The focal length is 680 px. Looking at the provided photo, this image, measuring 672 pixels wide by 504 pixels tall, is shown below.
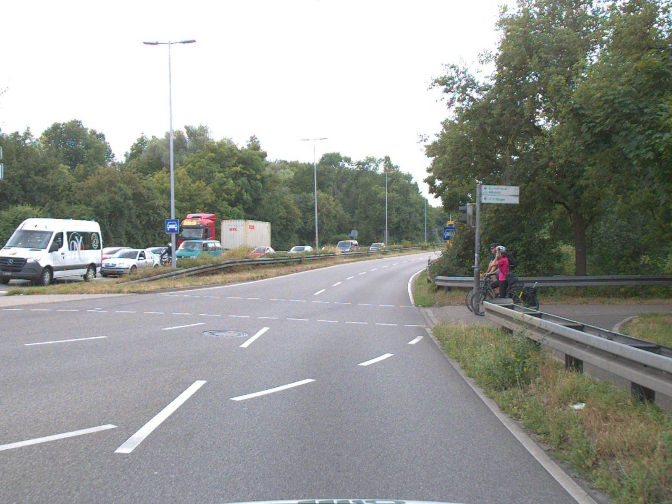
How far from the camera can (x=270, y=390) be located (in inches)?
302

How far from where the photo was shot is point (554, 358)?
9228 millimetres

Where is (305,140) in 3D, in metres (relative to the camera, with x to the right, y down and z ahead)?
(-2.61, -9.20, 58.81)

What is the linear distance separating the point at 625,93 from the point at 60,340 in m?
11.5

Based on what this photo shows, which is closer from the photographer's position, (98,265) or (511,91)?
(511,91)

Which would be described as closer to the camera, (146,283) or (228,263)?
(146,283)

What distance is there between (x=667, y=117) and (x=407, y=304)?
1117 centimetres

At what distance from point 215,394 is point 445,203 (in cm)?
3294

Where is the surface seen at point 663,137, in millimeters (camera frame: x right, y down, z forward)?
(6085, -2028, 12790)

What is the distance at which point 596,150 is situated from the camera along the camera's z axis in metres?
14.3

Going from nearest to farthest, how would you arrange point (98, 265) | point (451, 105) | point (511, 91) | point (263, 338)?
1. point (263, 338)
2. point (511, 91)
3. point (451, 105)
4. point (98, 265)

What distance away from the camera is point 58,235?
1076 inches

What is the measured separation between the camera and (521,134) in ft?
71.6

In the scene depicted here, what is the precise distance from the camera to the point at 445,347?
11889 millimetres

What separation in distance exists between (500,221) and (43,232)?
58.9 feet

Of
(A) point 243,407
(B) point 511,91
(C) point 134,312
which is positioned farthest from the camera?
(B) point 511,91

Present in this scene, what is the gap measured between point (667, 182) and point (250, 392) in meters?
10.4

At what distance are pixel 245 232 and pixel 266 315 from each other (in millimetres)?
43517

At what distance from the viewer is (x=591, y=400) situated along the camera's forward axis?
6.36 metres

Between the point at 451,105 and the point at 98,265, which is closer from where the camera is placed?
the point at 451,105

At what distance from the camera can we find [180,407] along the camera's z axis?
6636mm

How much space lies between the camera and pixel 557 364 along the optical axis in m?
8.84

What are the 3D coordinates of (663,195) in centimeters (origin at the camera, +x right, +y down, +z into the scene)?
(658, -109, 1385)
